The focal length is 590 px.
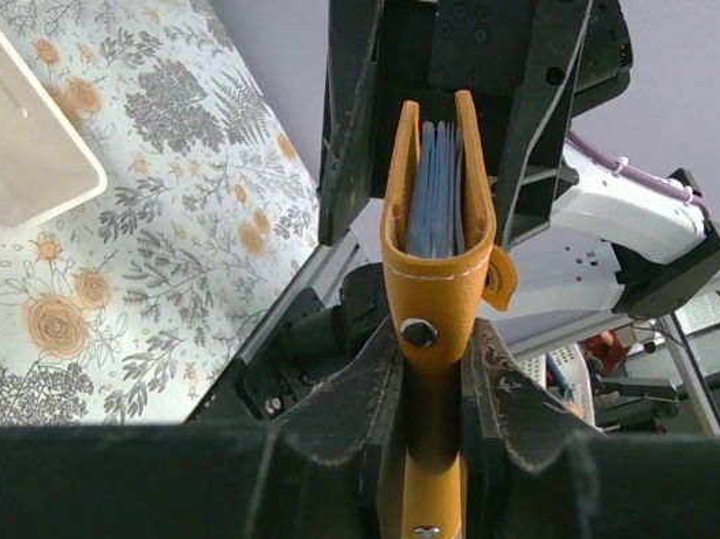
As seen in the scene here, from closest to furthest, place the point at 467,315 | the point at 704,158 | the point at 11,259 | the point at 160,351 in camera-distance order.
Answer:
the point at 467,315 < the point at 11,259 < the point at 160,351 < the point at 704,158

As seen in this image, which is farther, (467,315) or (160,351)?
(160,351)

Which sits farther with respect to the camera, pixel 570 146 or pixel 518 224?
pixel 570 146

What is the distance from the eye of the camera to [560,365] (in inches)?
41.84

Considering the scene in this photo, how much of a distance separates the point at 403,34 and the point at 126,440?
23.7cm

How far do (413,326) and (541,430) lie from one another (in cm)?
3.5

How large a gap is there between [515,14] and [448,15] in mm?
27

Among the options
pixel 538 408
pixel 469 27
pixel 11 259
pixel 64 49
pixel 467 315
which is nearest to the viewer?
pixel 538 408

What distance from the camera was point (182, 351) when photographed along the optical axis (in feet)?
1.580

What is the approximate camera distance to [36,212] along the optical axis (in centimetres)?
35.1

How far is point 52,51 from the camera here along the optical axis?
0.490m

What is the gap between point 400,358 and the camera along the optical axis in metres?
0.111

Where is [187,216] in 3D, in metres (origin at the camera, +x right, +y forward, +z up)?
(-0.152, 0.555, 0.048)

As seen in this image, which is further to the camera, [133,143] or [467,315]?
[133,143]

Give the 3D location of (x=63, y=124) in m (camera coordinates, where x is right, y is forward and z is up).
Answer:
(-0.175, 0.376, 0.087)

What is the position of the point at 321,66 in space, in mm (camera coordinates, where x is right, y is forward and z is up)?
(-49, 806, 277)

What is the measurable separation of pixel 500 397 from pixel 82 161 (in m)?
0.358

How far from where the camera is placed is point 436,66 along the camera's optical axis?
0.781 feet

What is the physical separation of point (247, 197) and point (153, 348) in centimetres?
24.8

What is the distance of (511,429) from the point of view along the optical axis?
7.6 centimetres

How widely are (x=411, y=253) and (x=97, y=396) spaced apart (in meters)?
0.349

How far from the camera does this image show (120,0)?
0.599 meters

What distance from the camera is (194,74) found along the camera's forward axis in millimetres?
666
